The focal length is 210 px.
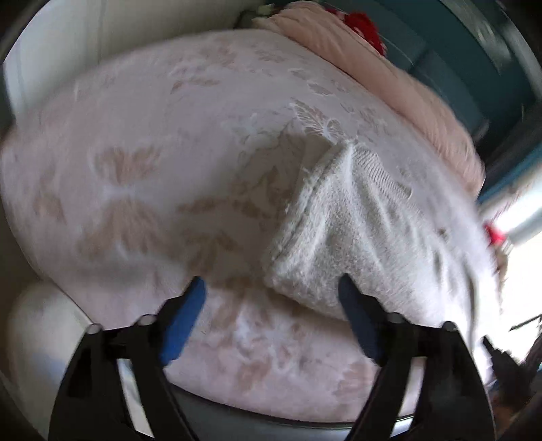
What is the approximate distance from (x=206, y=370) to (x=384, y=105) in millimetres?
974

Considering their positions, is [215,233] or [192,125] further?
[192,125]

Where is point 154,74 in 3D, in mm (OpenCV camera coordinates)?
(-168, -212, 212)

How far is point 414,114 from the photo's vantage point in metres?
0.737

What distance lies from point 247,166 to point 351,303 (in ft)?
0.532

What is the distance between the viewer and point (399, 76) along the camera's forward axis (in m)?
0.652

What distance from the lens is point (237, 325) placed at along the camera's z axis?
0.451 feet

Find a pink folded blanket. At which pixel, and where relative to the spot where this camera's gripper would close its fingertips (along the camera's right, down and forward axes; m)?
(390,78), offset (0.530, -0.668, 0.518)

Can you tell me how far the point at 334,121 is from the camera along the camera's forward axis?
13.58 inches

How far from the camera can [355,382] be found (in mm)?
147

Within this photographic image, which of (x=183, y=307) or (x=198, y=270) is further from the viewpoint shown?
(x=198, y=270)

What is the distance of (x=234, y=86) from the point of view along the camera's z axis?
10.51 inches

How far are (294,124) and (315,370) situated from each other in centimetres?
29.9

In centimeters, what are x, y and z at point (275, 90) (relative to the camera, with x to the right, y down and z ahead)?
(0.9, -22.5, 31.0)

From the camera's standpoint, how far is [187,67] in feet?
0.810

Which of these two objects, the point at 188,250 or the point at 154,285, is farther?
the point at 188,250

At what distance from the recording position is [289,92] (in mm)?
328

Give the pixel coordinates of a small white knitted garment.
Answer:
[355,230]

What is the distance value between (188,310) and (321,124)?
13.02 inches
